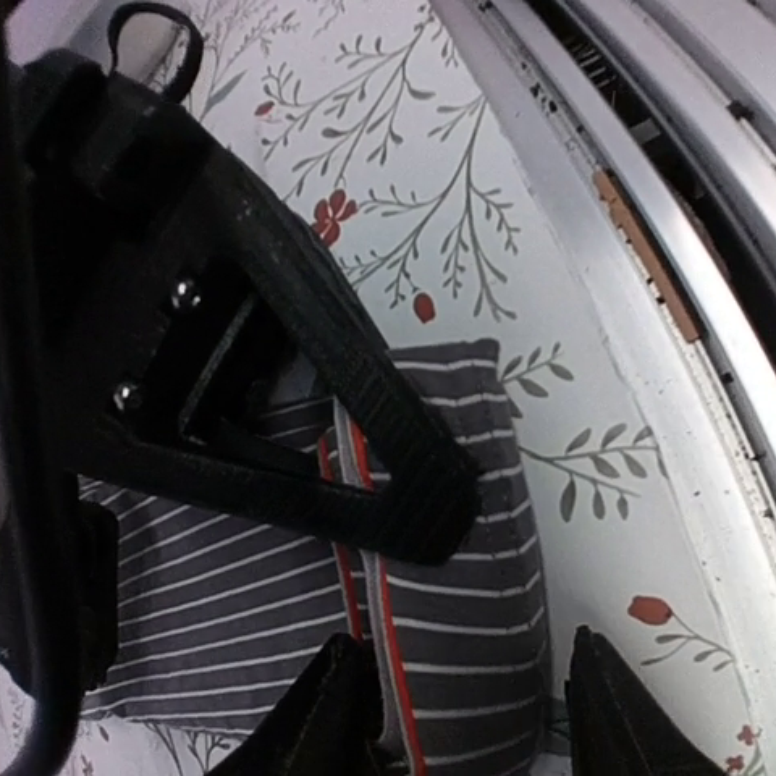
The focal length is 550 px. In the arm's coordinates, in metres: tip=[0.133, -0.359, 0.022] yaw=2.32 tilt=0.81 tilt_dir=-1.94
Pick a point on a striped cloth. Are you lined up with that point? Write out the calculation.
Striped cloth: at (231, 602)
Where the gripper would land if lowered straight down: (467, 658)
Offset right in the image: about -0.079 m
Offset up in the image: about 0.001 m
Image right, in the arm's axes = (cos(yaw), sin(yaw)) = (cos(2.32), sin(2.32)) = (-0.681, 0.732)
Image up, in the arm's axes = (-sin(yaw), cos(yaw)) = (-0.732, -0.681)
Move = offset right * image right + offset up * image up = -0.079 * (-0.681, 0.732) + 0.001 * (-0.732, -0.681) = (0.053, -0.059) m
Goal = tip + move = (0.133, -0.359) + (0.053, -0.059) = (0.186, -0.418) m
Length of the move = sqrt(0.053^2 + (-0.059)^2) = 0.079 m
Lined up (within 0.02 m)? 0.079 >= 0.02, so no
